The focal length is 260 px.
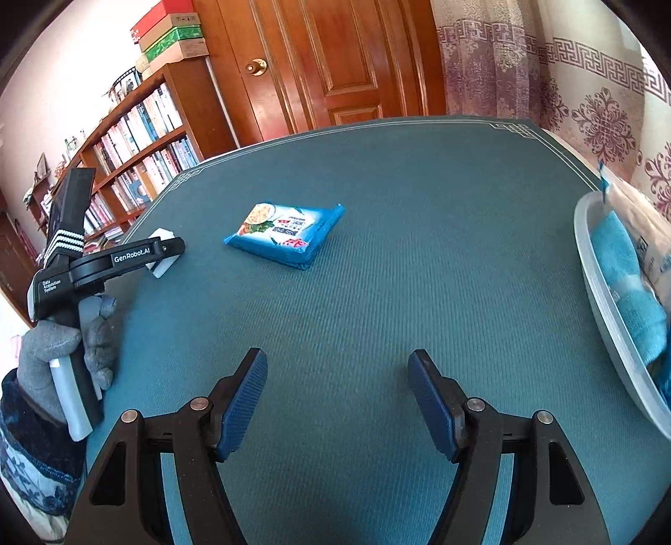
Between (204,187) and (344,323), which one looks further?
(204,187)

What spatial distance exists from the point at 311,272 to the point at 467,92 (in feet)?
1.71

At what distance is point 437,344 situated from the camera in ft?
0.42

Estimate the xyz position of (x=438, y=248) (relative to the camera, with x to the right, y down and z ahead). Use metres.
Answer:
(0.072, -0.025, 0.171)

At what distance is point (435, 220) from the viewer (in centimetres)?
19.1

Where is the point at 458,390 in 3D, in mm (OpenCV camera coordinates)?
(44, 38, 80)

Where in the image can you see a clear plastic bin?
(604, 293)

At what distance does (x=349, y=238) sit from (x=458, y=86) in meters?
0.54

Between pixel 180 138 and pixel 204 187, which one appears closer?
pixel 204 187

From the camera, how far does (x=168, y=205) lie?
1.227ft

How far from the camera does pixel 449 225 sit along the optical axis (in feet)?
0.60

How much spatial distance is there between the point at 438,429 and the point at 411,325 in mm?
73

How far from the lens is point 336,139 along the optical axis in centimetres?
35.7

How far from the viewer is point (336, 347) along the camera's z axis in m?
0.14

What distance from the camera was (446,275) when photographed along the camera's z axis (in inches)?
6.11

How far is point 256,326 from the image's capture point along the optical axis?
6.43 inches

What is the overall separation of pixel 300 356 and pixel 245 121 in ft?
3.46

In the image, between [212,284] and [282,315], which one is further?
[212,284]

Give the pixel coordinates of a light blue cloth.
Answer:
[629, 276]

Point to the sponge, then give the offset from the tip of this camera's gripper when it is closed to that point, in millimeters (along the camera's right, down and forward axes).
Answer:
(162, 268), offset (-184, -53, 97)
